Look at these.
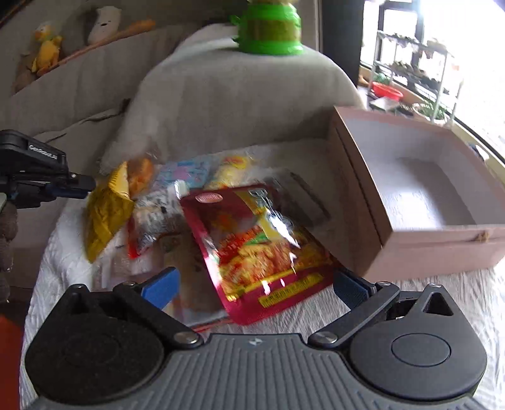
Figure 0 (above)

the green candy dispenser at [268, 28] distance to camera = 21.4 cm
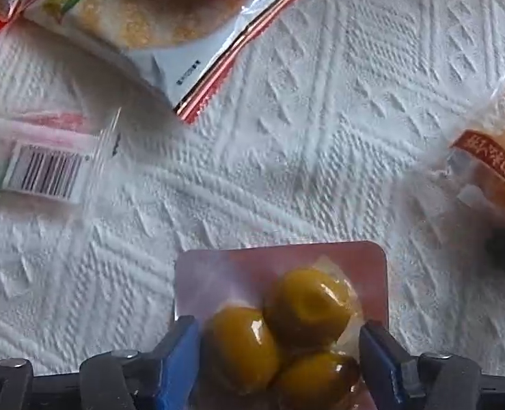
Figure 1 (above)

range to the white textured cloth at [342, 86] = 20.9 cm
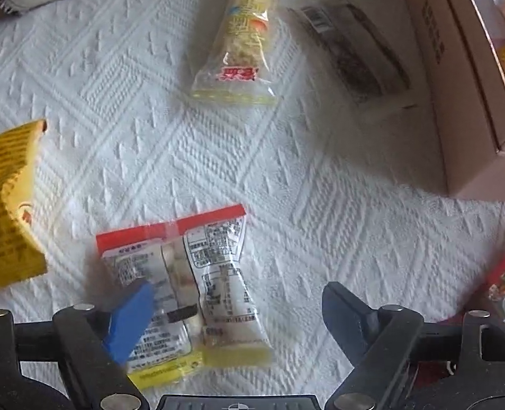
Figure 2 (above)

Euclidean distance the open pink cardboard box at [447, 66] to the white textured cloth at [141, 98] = 17.7 cm
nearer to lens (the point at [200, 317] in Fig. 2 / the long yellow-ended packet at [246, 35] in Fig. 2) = The point at [200, 317] in Fig. 2
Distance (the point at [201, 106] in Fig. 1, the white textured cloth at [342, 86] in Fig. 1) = 6.2 cm
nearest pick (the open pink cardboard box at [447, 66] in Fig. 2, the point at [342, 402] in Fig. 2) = The point at [342, 402] in Fig. 2
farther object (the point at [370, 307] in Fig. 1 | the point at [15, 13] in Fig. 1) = The point at [15, 13] in Fig. 1
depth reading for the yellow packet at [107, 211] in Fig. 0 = 19.0 cm
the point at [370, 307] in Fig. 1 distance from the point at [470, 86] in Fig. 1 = 11.4 cm
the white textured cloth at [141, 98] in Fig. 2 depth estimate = 22.0 cm
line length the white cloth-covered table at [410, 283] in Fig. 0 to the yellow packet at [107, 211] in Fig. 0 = 28.5 cm
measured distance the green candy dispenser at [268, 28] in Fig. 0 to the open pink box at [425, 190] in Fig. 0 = 28.3 cm
